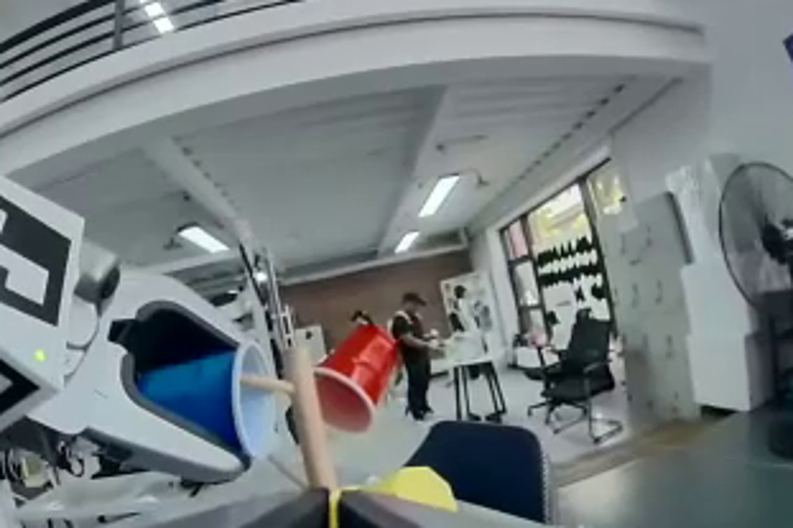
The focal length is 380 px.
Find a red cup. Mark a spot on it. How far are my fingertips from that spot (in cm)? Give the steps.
Where the fingertips would meet: at (319, 482), depth ≈ 10.7 cm
Red cup: at (350, 381), depth ≈ 28.3 cm
Forward = object depth − fingertip depth = 28.3 − 10.7 = 17.6 cm
Right of the fingertips ≈ 1.2 cm
Down from the fingertips ≈ 0.6 cm
Straight-line distance = √(forward² + right² + down²) = √(17.6² + 1.2² + 0.6²) = 17.7 cm
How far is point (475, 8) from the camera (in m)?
1.802
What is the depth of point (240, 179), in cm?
342.3
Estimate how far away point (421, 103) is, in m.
2.713
